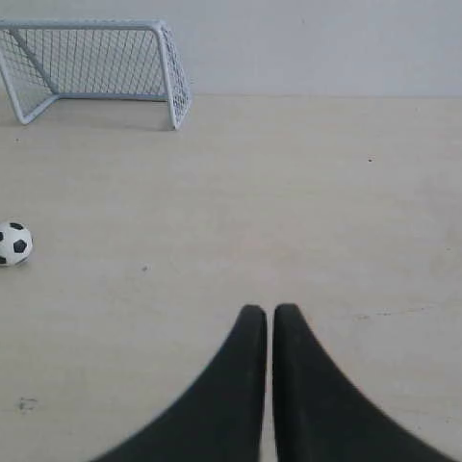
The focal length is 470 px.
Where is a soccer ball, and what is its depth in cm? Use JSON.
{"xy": [9, 243], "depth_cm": 38.0}
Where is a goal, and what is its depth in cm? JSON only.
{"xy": [90, 68], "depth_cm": 64.7}
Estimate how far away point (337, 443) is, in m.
0.063
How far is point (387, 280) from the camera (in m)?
0.375
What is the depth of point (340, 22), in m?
0.607
